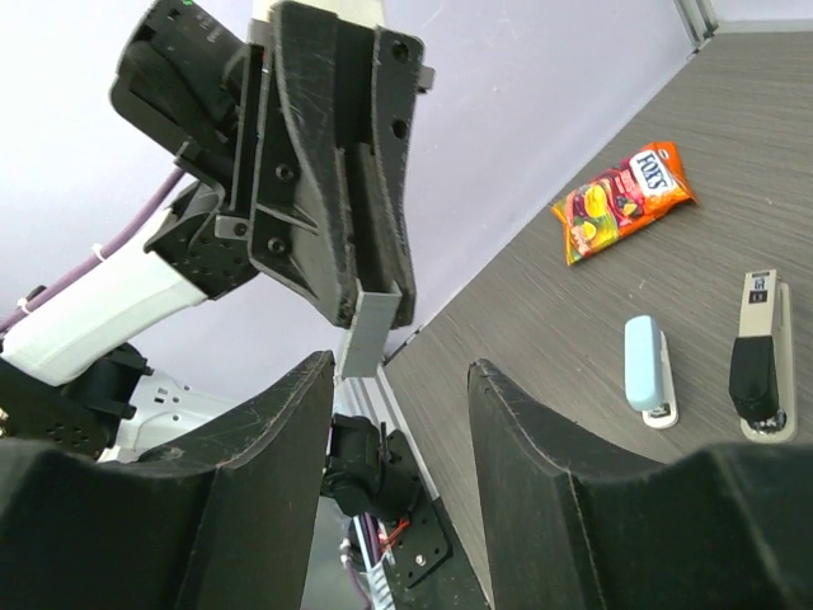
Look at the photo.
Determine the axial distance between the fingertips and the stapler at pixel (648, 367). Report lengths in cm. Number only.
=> 15.7
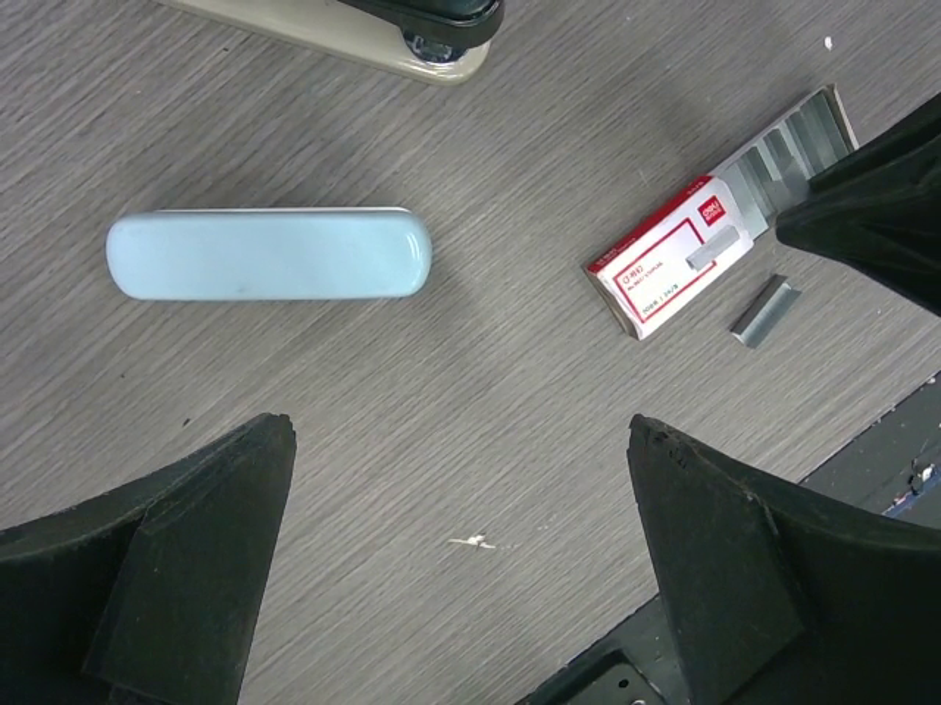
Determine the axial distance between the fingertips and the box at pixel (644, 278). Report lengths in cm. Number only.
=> 10.5
